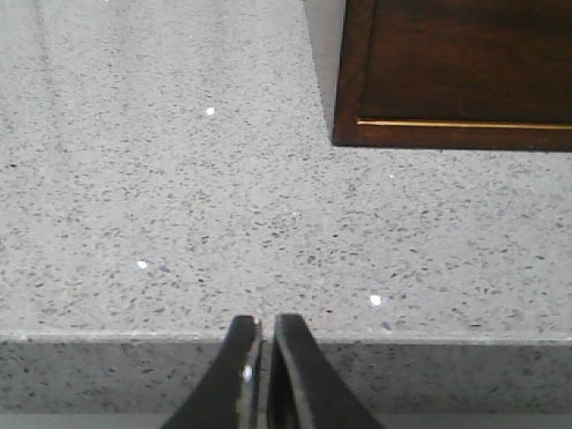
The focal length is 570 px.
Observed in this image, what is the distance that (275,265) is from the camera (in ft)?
0.71

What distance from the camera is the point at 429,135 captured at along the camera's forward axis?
0.928 feet

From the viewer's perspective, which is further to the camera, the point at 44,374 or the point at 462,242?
the point at 462,242

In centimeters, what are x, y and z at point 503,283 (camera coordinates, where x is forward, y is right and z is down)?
(21.3, 7.9, 2.5)

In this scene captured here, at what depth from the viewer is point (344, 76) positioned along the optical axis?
10.46 inches

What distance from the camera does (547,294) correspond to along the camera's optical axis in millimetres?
210

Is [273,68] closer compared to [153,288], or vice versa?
[153,288]

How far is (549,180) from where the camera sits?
0.882ft

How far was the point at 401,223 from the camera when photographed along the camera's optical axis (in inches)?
9.44

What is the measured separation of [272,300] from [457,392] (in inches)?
2.78

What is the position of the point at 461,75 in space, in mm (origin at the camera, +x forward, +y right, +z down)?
(266, 81, -64)

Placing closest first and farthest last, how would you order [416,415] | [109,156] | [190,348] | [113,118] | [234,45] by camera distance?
1. [190,348]
2. [416,415]
3. [109,156]
4. [113,118]
5. [234,45]

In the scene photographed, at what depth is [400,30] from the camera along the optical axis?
0.828 ft

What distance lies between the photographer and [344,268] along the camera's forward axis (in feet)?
0.71

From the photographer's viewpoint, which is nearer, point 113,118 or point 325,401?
point 325,401

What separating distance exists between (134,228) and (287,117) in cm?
11.9

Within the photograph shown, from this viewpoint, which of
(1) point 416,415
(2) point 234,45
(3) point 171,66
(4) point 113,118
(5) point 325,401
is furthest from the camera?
(2) point 234,45

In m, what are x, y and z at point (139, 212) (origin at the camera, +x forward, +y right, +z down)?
(0.240, -0.062, -0.001)

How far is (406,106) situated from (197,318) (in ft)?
0.49

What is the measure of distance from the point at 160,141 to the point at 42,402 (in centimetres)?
13.7

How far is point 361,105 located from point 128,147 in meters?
0.12

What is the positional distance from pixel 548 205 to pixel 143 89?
0.23 metres

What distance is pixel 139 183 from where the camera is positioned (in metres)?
0.26
